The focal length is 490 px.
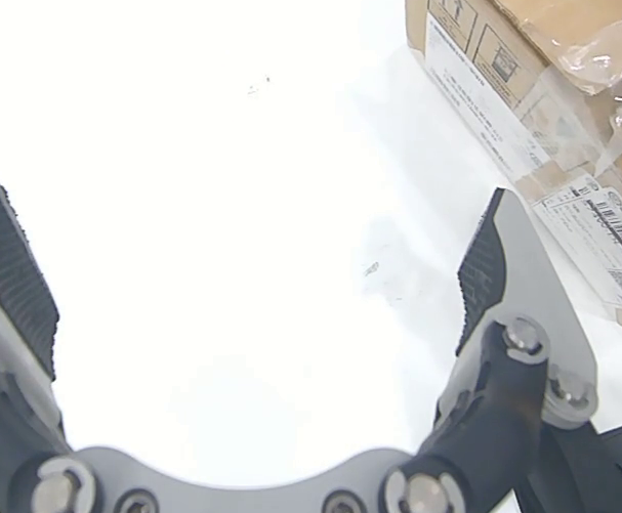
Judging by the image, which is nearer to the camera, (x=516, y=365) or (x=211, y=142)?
(x=516, y=365)

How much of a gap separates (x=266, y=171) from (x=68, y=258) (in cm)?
19.5

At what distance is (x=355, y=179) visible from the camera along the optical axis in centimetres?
37.0

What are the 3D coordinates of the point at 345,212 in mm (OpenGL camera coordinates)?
(26, 33, -373)

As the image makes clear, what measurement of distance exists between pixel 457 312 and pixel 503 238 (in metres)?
0.27

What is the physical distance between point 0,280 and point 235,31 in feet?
1.15

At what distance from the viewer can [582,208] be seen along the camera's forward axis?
0.810ft

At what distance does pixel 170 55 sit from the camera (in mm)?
390

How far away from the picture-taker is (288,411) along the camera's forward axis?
385mm

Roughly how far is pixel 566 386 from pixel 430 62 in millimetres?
259

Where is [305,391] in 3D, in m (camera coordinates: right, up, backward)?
(-0.005, -0.098, -0.383)

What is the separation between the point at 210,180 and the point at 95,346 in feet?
0.57

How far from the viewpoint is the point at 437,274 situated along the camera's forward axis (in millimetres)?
364

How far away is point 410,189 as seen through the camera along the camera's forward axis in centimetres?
36.4

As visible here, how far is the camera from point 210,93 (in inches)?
15.19

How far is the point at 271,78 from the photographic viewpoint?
1.238ft

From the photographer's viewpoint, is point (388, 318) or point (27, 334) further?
point (388, 318)

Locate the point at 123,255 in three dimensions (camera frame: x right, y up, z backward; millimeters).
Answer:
(-158, -1, -404)

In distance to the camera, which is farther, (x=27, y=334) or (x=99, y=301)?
(x=99, y=301)

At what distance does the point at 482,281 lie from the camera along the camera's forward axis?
0.11 m

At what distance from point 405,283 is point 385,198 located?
62mm
